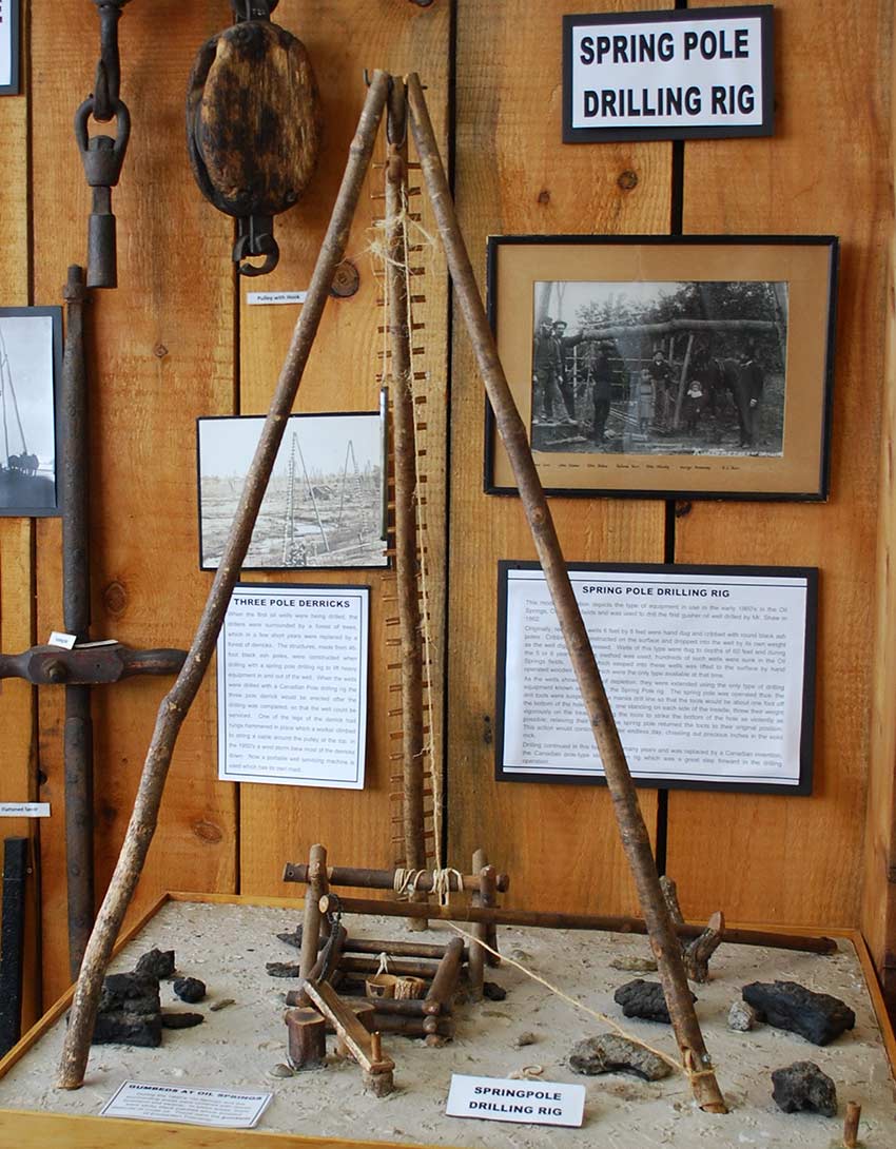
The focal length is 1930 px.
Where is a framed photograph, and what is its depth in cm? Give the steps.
Pixel: (667, 363)
Opposite edges: (499, 346), (830, 381)
Span in the image = sqrt((830 - 499)^2 + (381 - 346)^2) = 333 px
Real span: about 46.9 cm
Distance from the camera = focal length * real span / span in the image = 1930 * 46.9 / 333 = 271.8 cm
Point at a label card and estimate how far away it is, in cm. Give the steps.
Pixel: (184, 1105)
Opposite edges: (106, 1102), (264, 1109)
Span in the image = sqrt((264 - 106)^2 + (1109 - 1102)^2) = 158 px
Real span: about 18.5 cm
Distance from the camera = focal length * real span / span in the image = 1930 * 18.5 / 158 = 226.0 cm
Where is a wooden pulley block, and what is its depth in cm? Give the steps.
Pixel: (254, 129)
Opposite edges: (252, 7), (254, 273)
Span in the image = sqrt((254 - 252)^2 + (273 - 7)^2) = 266 px
Real span: about 37.0 cm
Distance from the camera = focal length * real span / span in the image = 1930 * 37.0 / 266 = 268.5 cm
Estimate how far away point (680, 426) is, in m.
2.720
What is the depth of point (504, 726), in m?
2.798
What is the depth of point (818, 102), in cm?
267.6
